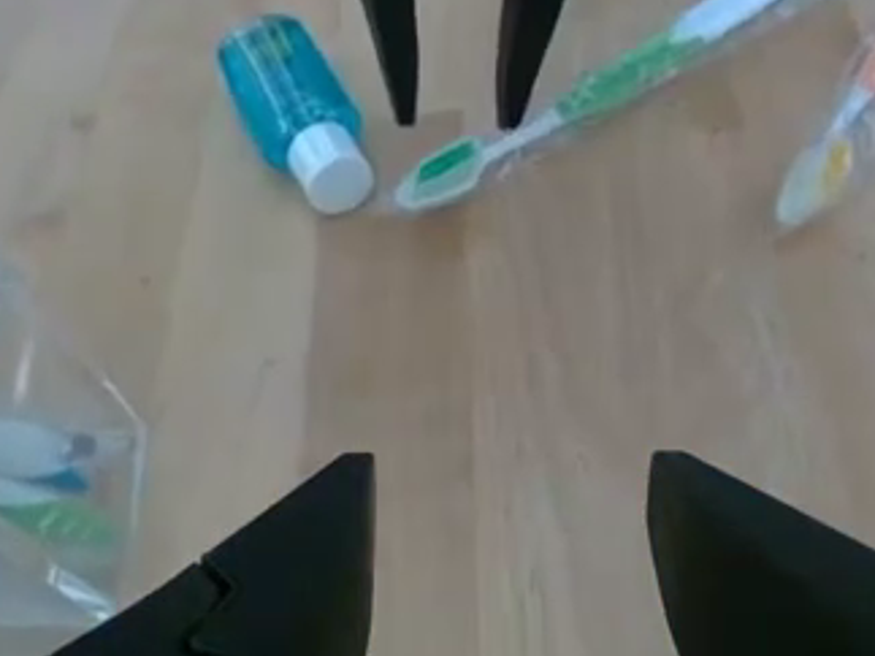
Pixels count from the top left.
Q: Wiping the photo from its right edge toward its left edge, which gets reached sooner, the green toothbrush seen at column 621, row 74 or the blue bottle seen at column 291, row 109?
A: The green toothbrush.
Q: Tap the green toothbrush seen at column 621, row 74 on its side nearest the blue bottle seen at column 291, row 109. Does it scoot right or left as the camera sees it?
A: Right.
